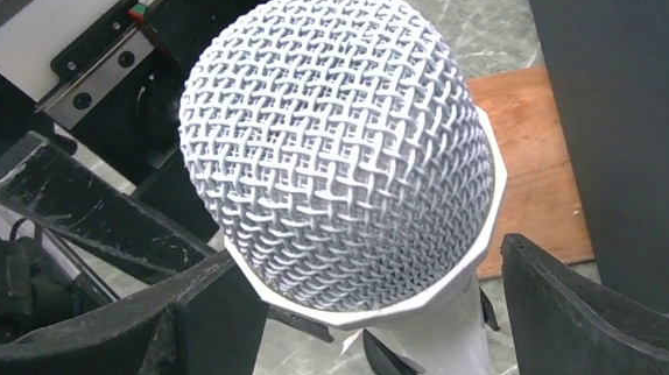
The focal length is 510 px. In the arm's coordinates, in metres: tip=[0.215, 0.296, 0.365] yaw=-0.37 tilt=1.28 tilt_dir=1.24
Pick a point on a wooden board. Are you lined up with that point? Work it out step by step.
Wooden board: pixel (541, 216)
Spot straight below the gripper: (384, 242)
Offset right in the picture: about 0.103 m
Offset up in the picture: about 0.126 m
Picture right, in the arm's axes = (cos(yaw), sin(yaw)) = (cos(-0.37), sin(-0.37)) = (0.932, -0.362)
Picture up, in the arm's axes = (-sin(yaw), cos(yaw)) = (0.362, 0.932)
Move = offset right * picture right + offset up * picture up = 0.103 * (0.932, -0.362) + 0.126 * (0.362, 0.932) = (0.142, 0.080) m
Goal = tip + move = (0.215, 0.296) + (0.142, 0.080) = (0.357, 0.376) m
Distance to move = sqrt(0.142^2 + 0.080^2) = 0.163 m
Lined up (within 0.02 m)? 0.163 >= 0.02, so no
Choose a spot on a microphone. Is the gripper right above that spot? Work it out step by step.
Microphone: pixel (345, 164)
Spot straight below the gripper: (384, 242)
Offset right in the picture: about 0.007 m (measured parallel to the ground, though from here the point appears left of the landing spot)
Offset up in the picture: about -0.013 m (measured parallel to the ground, though from here the point appears above the landing spot)
Picture right, in the arm's axes = (cos(yaw), sin(yaw)) = (cos(-0.37), sin(-0.37)) = (0.932, -0.362)
Picture up, in the arm's axes = (-sin(yaw), cos(yaw)) = (0.362, 0.932)
Move = offset right * picture right + offset up * picture up = 0.007 * (0.932, -0.362) + (-0.013) * (0.362, 0.932) = (0.002, -0.015) m
Goal = tip + move = (0.215, 0.296) + (0.002, -0.015) = (0.217, 0.281) m
Distance to move = sqrt(0.002^2 + (-0.015)^2) = 0.015 m
Lined up (within 0.02 m)? 0.015 < 0.02, so yes
